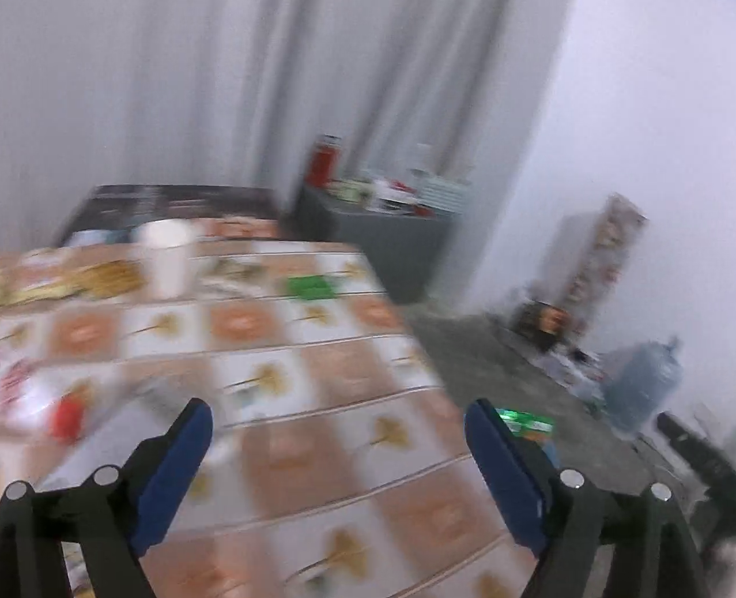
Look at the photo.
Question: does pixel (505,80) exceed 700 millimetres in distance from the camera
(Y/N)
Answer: Y

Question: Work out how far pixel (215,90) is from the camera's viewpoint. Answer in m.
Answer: 0.830 metres

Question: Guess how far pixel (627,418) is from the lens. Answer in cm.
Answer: 116.9 centimetres

